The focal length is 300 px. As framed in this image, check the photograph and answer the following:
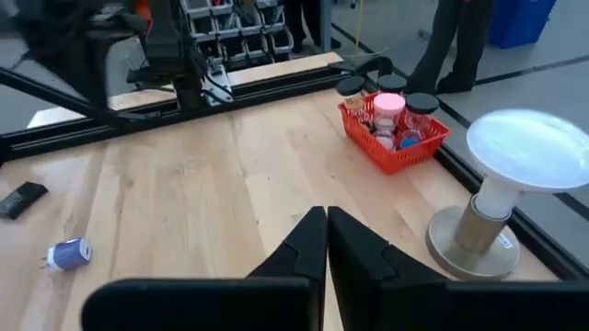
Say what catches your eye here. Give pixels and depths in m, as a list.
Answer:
- adapter [69, 253]: 0.363 m

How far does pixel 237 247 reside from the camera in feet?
1.266

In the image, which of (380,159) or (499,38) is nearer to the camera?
(380,159)

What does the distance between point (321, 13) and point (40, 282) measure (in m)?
2.728

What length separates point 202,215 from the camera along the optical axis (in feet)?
1.408

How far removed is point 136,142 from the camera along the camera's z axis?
57.4 cm

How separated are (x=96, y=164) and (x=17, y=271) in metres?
0.208

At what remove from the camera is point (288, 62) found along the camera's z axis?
780 millimetres

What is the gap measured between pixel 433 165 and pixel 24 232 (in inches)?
24.44

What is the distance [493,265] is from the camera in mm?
325

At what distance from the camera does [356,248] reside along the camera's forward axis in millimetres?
71

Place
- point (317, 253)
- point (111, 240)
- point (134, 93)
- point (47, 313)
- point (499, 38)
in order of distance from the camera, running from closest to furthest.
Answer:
1. point (317, 253)
2. point (47, 313)
3. point (111, 240)
4. point (134, 93)
5. point (499, 38)

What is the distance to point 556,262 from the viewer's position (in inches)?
12.86

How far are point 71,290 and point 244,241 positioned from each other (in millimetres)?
213

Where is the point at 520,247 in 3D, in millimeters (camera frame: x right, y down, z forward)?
(270, 95, 356)

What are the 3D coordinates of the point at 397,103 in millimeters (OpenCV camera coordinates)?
(146, -94, 431)

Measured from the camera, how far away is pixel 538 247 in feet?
1.124

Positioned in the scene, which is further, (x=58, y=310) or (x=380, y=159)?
(x=380, y=159)
